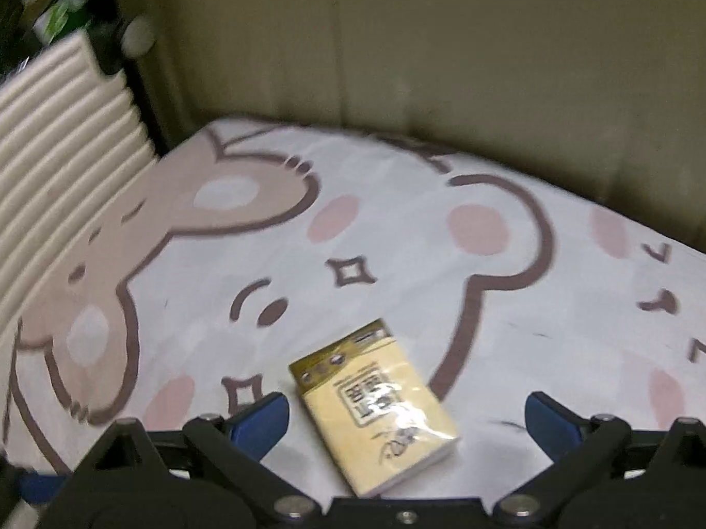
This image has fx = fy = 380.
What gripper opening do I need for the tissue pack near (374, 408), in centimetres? 5.4 centimetres
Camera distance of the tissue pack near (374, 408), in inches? 6.7 inches
